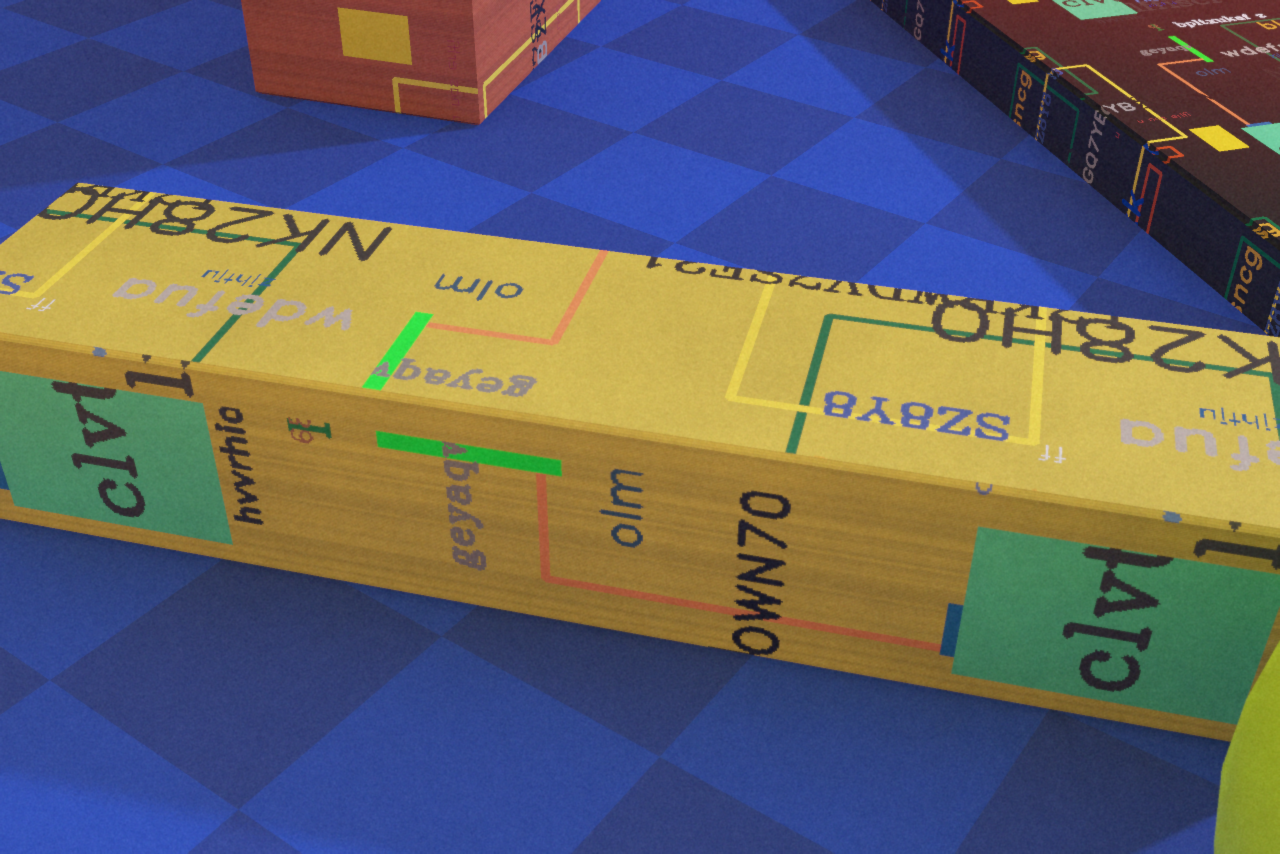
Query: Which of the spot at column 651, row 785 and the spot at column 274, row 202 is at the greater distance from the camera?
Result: The spot at column 274, row 202
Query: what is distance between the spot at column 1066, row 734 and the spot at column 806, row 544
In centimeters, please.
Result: 4.3 cm
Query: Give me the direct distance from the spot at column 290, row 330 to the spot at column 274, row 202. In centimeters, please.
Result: 11.6 cm
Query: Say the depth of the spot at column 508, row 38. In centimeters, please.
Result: 34.7 cm
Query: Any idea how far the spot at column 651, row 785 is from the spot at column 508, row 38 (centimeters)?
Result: 21.6 cm
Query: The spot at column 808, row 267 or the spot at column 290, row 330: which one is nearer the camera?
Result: The spot at column 290, row 330
